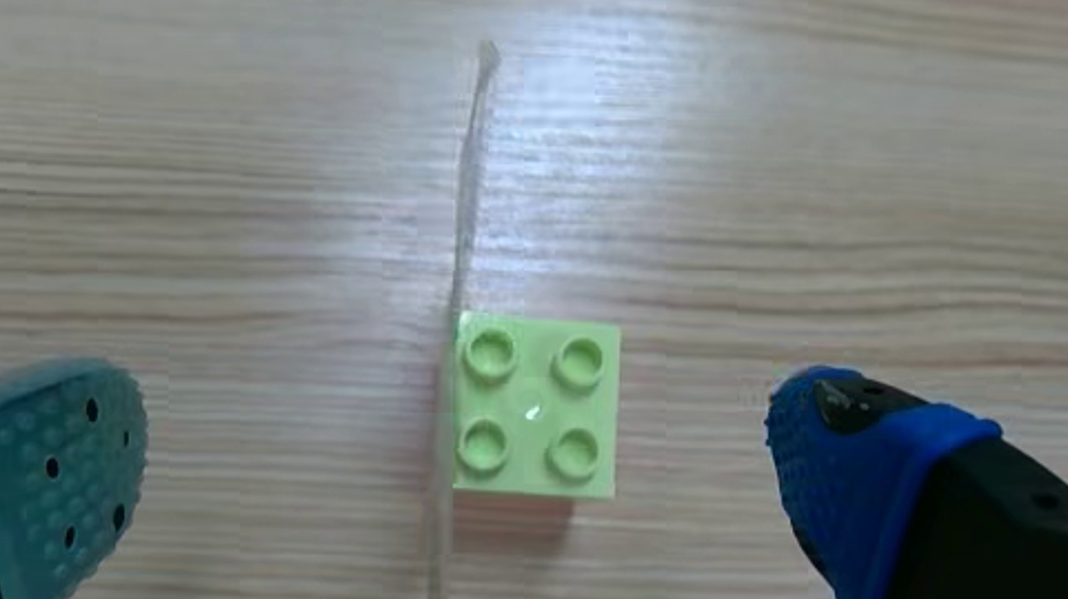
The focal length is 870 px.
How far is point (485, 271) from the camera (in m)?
0.202
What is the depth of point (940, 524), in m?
0.090
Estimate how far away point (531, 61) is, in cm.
21.4
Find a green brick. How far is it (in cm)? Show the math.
Location: (536, 382)
Endpoints: (531, 494), (539, 321)
Apparent size = sqrt((539 - 531)**2 + (494 - 321)**2) = 173 px
True size ~ 3.1 cm
Distance = focal length * true size / apparent size = 870 * 3.1 / 173 = 15.6 cm
